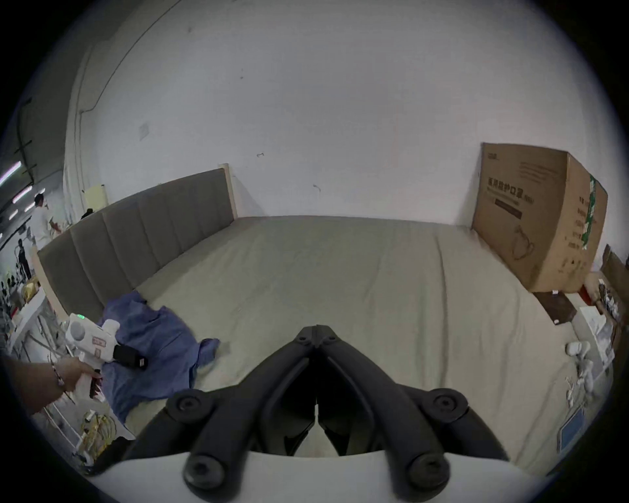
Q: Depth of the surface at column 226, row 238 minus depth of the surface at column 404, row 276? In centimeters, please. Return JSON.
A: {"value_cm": 38.2}
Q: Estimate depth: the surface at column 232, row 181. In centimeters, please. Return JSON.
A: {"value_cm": 113.3}
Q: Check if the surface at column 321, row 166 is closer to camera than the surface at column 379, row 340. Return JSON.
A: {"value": false}
